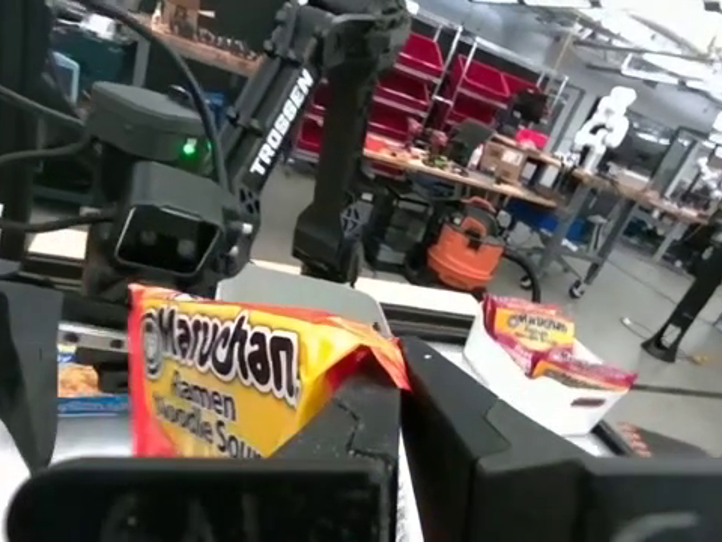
Between the spot at pixel (558, 24) and the spot at pixel (2, 187), how far is it? Roughly is fine. Taking depth into account, the spot at pixel (2, 187) and the spot at pixel (558, 24) are 5.48 metres apart.
Is it the case that the spot at pixel (668, 188) is closer to the camera than the spot at pixel (2, 187)? No
Which is at a greater distance from the camera, the spot at pixel (488, 319) or the spot at pixel (686, 265)? Out of the spot at pixel (488, 319) and the spot at pixel (686, 265), the one further from the camera is the spot at pixel (686, 265).
